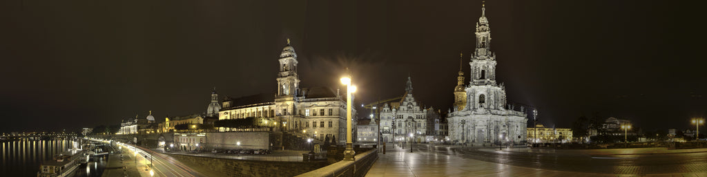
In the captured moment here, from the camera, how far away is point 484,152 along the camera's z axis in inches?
1802

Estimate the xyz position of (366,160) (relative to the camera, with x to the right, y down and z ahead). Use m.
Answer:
(0.72, 3.88, 19.59)

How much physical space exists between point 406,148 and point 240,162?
25080 millimetres

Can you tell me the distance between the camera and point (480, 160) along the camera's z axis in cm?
2688

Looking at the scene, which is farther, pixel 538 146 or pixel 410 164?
pixel 538 146

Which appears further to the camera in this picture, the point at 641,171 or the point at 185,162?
the point at 185,162

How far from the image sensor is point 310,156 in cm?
4222

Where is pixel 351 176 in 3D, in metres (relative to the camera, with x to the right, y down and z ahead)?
(-0.06, 3.05, 12.61)

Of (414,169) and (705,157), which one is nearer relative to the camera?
(414,169)

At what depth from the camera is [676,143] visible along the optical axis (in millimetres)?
42188

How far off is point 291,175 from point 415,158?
687 inches

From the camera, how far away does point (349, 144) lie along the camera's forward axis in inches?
587

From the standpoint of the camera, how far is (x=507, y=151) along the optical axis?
46.8m

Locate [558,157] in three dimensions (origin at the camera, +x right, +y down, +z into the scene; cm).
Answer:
(1699, 574, 3011)

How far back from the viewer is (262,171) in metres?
45.1

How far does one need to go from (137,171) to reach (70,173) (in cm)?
1403

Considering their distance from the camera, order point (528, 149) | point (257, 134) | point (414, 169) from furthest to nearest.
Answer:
point (257, 134)
point (528, 149)
point (414, 169)

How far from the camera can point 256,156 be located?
57094 millimetres

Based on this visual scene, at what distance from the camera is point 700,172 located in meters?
16.5

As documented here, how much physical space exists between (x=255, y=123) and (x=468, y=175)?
220ft

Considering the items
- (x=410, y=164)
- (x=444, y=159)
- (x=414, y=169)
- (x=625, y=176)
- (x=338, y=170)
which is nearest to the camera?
(x=338, y=170)

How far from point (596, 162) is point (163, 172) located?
6778 cm

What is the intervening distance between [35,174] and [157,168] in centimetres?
3222
